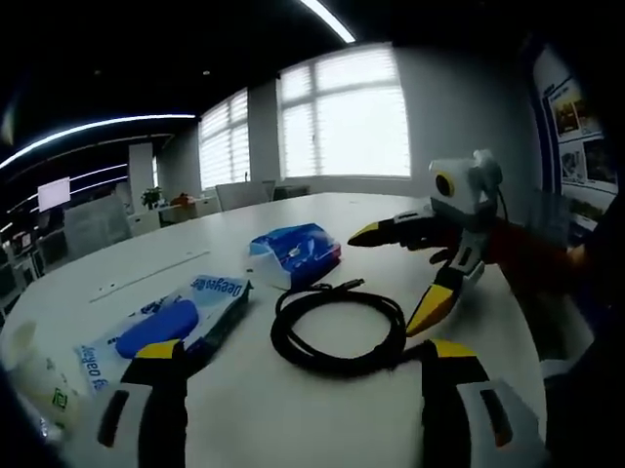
The distance between the lens and the surface at <347, 253> is 0.379 m.
The distance between the lens and the surface at <449, 185> is 0.164 m.
The distance between the lens and the surface at <317, 176> is 2.506 m.
